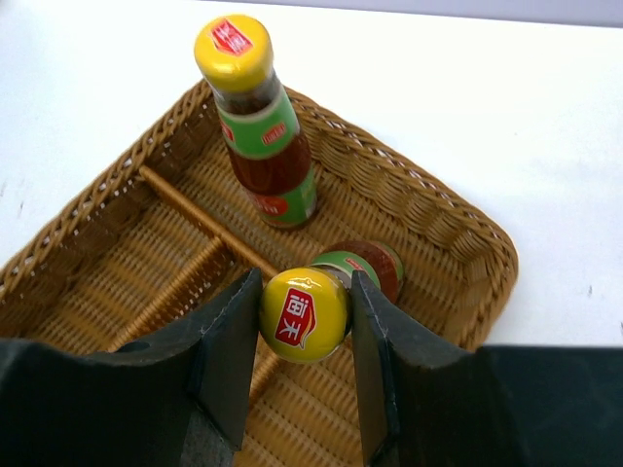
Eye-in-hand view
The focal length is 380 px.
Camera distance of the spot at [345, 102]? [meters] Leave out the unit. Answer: 0.38
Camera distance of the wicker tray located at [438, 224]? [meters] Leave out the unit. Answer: 0.30
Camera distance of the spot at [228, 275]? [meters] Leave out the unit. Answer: 0.31
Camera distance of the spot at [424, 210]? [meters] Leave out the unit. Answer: 0.30
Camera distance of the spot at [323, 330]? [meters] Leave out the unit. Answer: 0.13
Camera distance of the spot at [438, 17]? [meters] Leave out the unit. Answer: 0.42
